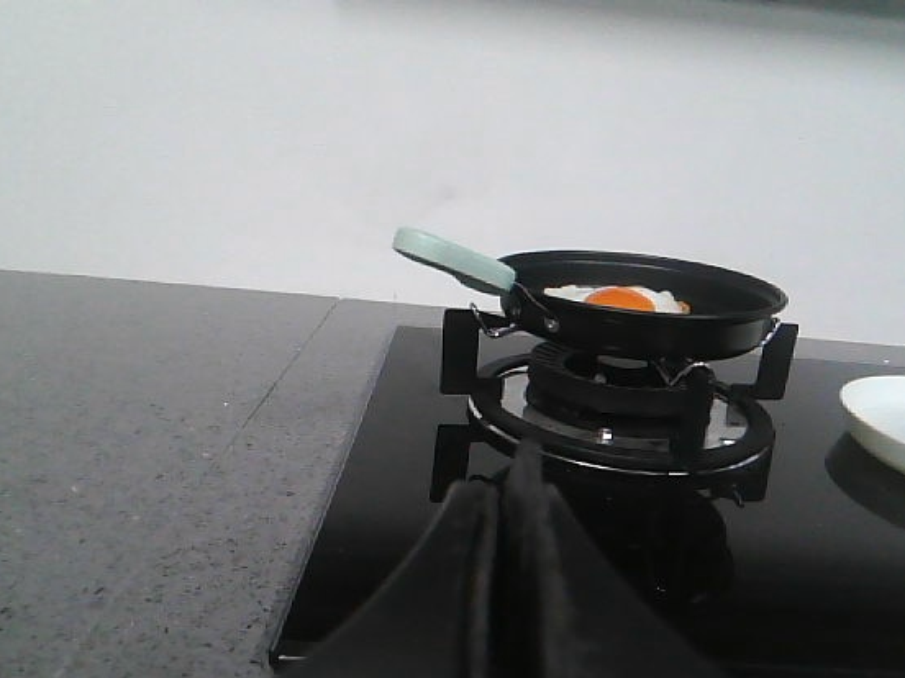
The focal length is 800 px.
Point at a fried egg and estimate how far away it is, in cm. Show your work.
Pixel: (638, 295)
Opposite edges: (545, 290), (682, 301)
Apparent size = sqrt((682 - 545)**2 + (301 - 290)**2) = 137 px
True size ~ 8.0 cm
Depth = focal length * true size / apparent size = 800 * 8.0 / 137 = 46.7 cm
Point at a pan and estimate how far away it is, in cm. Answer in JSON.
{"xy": [730, 323], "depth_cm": 38.4}
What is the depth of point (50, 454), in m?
0.376
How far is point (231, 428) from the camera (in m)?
0.424
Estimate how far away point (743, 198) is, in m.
0.716
